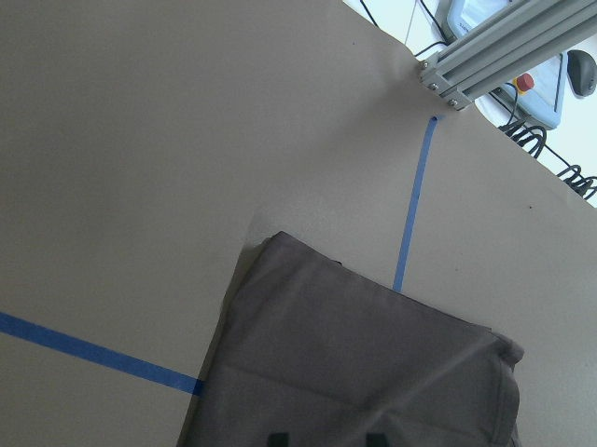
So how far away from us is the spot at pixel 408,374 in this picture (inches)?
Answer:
About 15.4 in.
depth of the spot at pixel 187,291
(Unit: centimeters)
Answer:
About 30.8 cm.
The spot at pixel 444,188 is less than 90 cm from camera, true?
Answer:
Yes.
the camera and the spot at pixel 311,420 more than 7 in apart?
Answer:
Yes.
